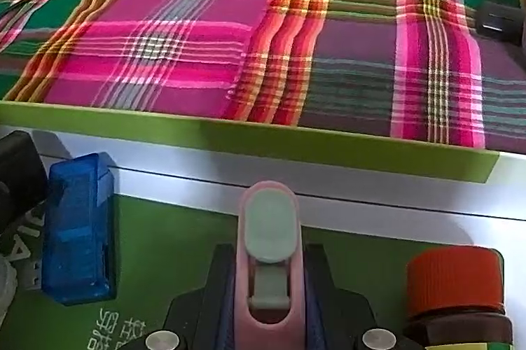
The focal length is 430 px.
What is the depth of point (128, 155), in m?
0.151
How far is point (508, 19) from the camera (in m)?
0.188
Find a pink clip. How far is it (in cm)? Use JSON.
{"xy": [260, 341], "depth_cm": 10.0}
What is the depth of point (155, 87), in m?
0.191
